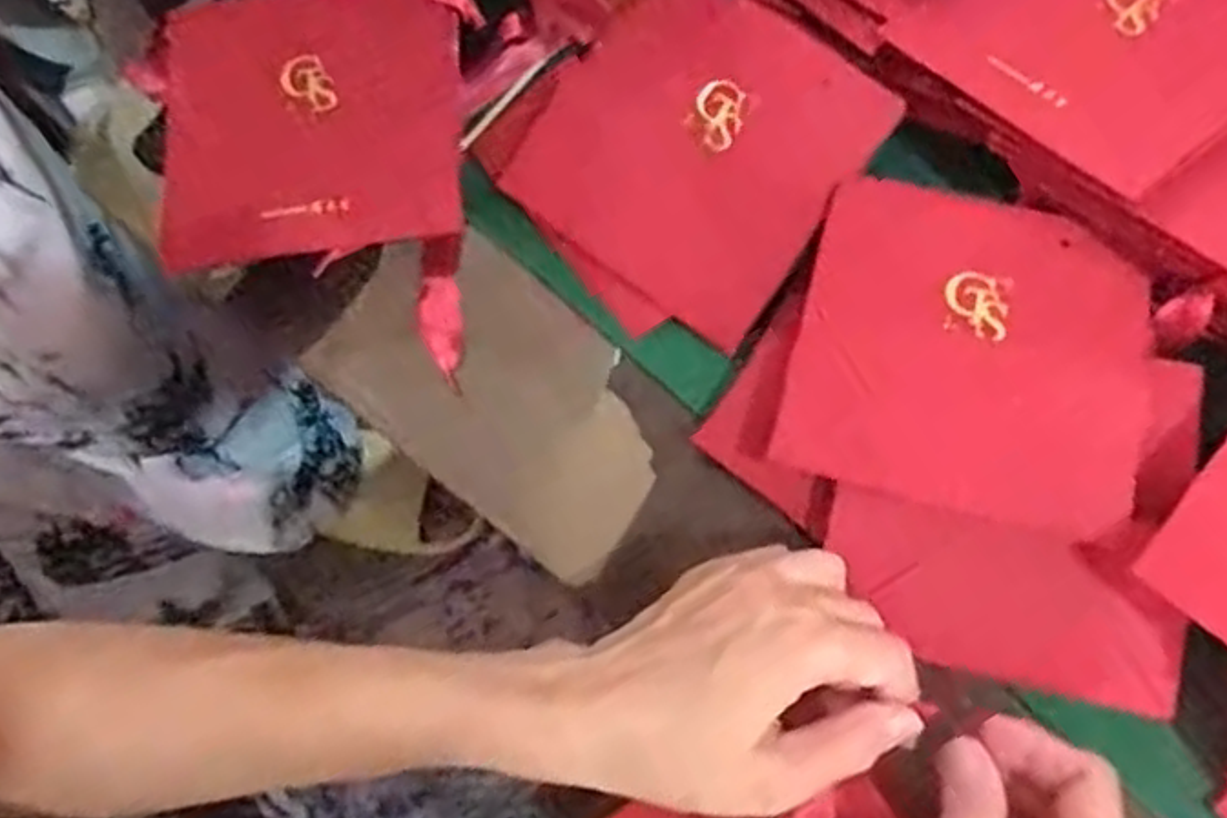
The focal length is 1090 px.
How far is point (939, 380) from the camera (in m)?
0.443
